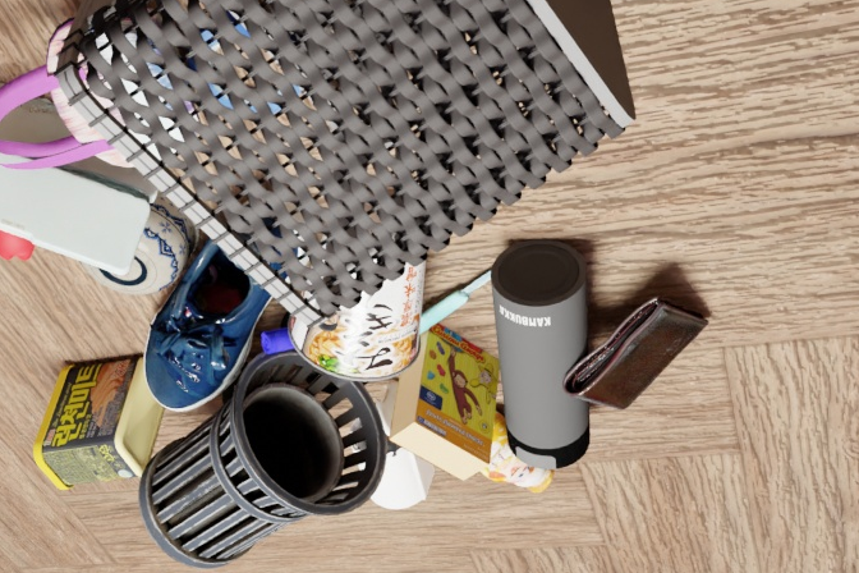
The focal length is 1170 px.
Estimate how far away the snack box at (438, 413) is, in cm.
112.2
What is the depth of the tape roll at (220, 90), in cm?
93.3
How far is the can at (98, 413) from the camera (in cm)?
124.7
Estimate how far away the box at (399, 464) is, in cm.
123.4
